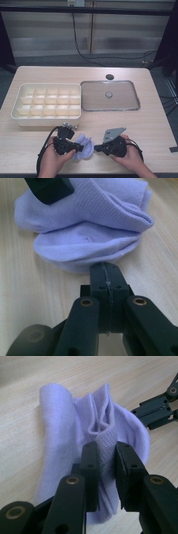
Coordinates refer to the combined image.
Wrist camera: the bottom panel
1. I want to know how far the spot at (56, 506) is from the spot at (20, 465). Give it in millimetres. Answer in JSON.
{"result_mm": 78}
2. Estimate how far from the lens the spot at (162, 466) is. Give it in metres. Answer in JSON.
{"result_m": 0.176}
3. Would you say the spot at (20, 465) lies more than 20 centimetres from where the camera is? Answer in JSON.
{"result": false}
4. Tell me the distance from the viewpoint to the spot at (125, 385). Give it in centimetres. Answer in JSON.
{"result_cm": 17.7}
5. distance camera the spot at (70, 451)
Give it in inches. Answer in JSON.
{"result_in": 4.3}
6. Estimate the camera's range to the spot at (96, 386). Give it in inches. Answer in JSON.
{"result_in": 6.4}
